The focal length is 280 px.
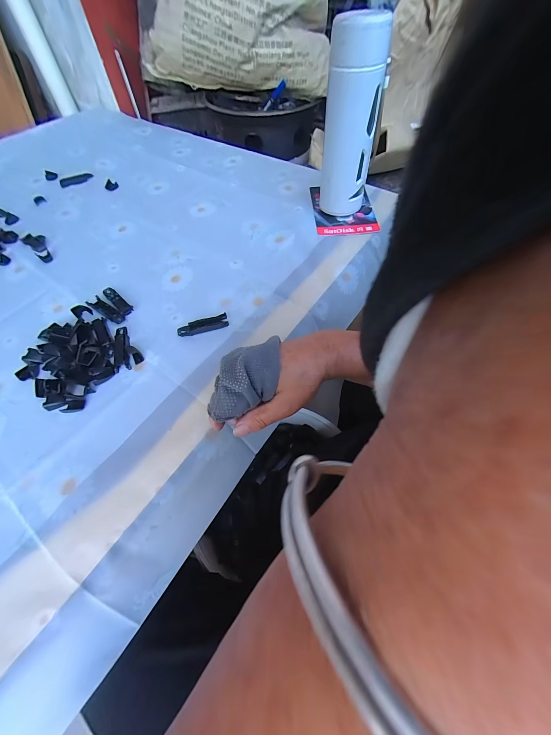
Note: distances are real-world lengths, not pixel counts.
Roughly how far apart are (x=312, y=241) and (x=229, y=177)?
0.257m

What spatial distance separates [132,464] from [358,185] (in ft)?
1.594

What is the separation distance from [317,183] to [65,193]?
49.7cm

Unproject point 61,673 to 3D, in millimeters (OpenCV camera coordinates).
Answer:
(-166, 239, 218)

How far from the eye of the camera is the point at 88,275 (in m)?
0.419

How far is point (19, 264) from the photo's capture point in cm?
44.5

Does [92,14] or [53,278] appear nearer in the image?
[53,278]

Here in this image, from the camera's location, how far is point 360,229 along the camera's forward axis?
0.449 meters

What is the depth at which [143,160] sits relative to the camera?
598mm

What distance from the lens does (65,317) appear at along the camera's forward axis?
0.381 meters

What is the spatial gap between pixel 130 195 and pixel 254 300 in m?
0.376

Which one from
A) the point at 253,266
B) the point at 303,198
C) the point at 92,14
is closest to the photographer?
the point at 253,266

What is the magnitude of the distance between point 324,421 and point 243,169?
52.1cm

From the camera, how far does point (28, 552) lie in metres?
0.244

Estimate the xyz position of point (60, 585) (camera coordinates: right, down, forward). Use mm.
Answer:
(-180, 182, 234)

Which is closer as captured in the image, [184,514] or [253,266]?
[184,514]

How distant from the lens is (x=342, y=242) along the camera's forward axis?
43.9 cm

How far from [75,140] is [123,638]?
3.007ft

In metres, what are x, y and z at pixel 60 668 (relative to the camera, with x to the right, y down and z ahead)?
(-0.168, 0.234, 0.218)

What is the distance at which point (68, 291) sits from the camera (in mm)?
405

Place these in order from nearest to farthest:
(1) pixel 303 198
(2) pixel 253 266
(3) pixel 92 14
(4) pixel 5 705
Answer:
(4) pixel 5 705 < (2) pixel 253 266 < (1) pixel 303 198 < (3) pixel 92 14

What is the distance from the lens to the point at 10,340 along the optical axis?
366 millimetres

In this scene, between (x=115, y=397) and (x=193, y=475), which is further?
(x=115, y=397)
